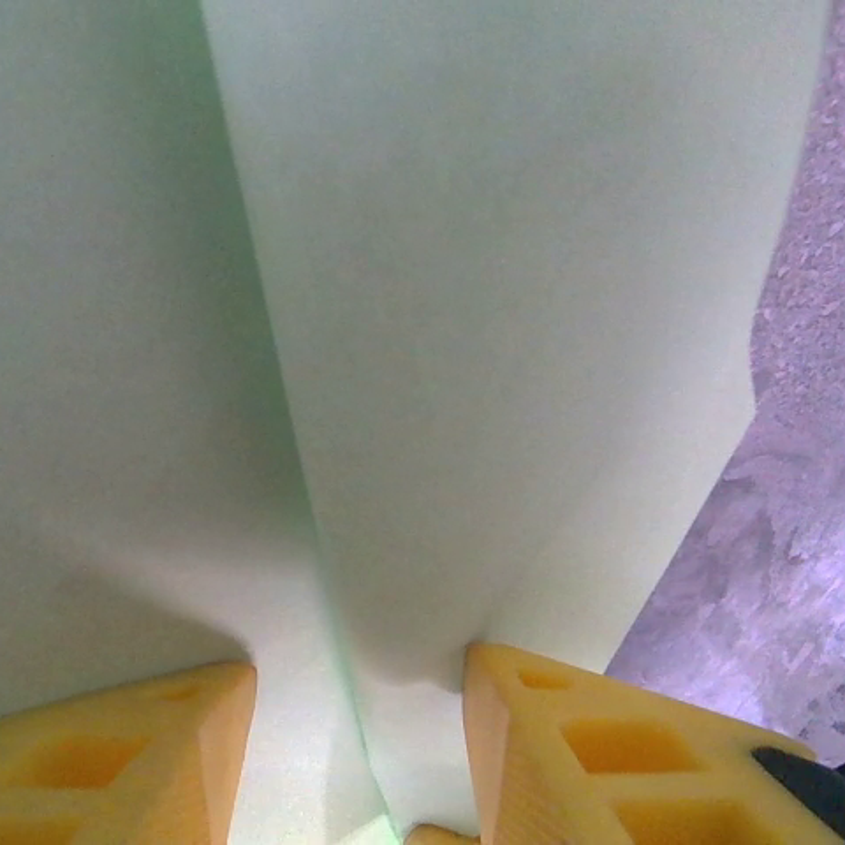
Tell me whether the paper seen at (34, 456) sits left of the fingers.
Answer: Yes
